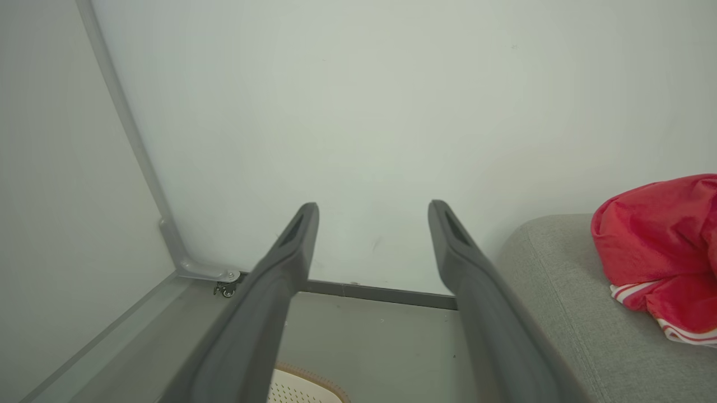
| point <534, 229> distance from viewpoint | 454 millimeters |
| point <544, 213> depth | 545 millimeters |
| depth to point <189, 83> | 603 millimeters |
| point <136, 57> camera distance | 605 millimeters |
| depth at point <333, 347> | 660 millimeters |
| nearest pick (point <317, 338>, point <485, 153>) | point <485, 153> |
